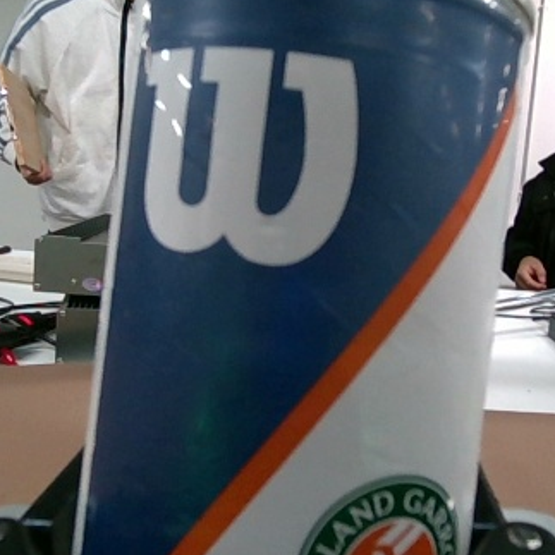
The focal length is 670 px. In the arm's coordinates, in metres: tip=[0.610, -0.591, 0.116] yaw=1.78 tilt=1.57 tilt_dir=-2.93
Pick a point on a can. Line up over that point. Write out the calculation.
Can: at (301, 299)
Spot straight below the gripper: below the image
Error right in the image: about 0.002 m
Error up in the image: about -0.065 m (measured parallel to the ground, though from here the point appears above the landing spot)
Image right, in the arm's axes = (cos(yaw), sin(yaw)) = (cos(1.78), sin(1.78)) = (-0.208, 0.978)
Image up, in the arm's axes = (-sin(yaw), cos(yaw)) = (-0.978, -0.208)
Move = error right * image right + error up * image up = 0.002 * (-0.208, 0.978) + (-0.065) * (-0.978, -0.208) = (0.063, 0.015) m
New position = tip + move = (0.610, -0.591) + (0.063, 0.015) = (0.673, -0.576) m
Length of the move = sqrt(0.063^2 + 0.015^2) = 0.065 m
Lined up before moving (within 0.02 m)? 0.065 >= 0.02, so no
